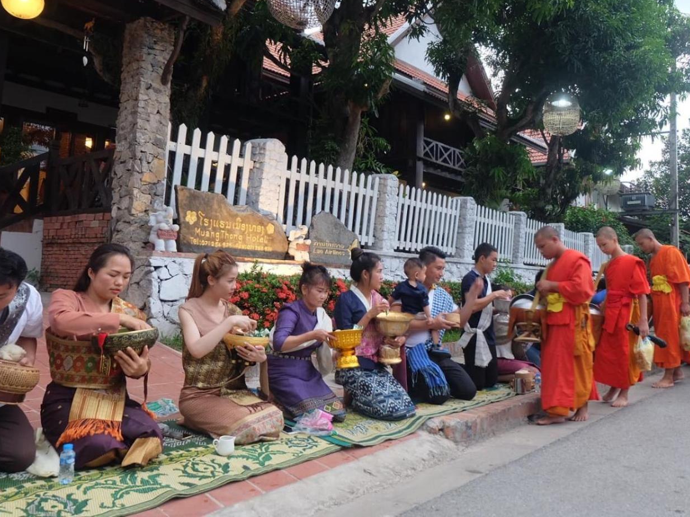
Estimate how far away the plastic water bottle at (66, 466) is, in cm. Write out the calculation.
Opposite edges: (69, 443), (65, 484)
Real size ≈ 20.4 cm
Size in pixels = √((69 - 65)² + (484 - 443)²) = 41 px
Focal length ≈ 600 px
Depth = focal length × real size / size in pixels = 600 × 20.4 / 41 = 298.5 cm
